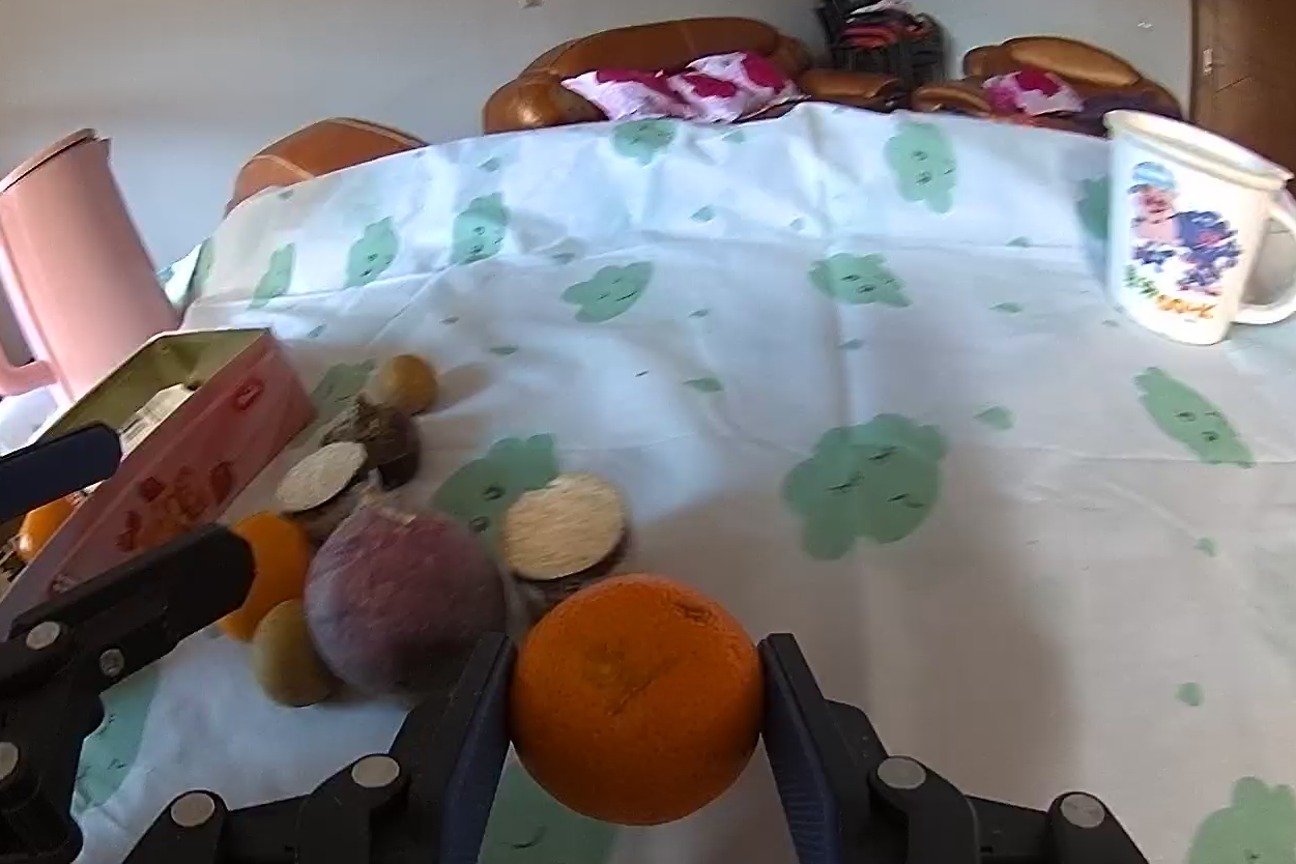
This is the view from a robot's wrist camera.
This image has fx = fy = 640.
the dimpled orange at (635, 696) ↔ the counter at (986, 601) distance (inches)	4.0
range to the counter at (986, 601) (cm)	14.3
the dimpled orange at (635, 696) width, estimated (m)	0.042
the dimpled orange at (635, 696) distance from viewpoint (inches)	3.7
